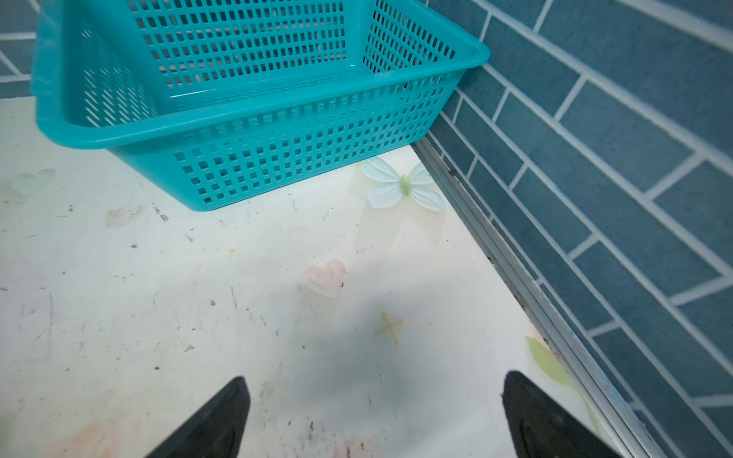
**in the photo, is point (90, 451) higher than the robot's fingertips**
no

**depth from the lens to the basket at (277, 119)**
193 mm

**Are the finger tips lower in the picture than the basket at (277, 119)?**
yes

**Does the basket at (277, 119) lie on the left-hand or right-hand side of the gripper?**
left

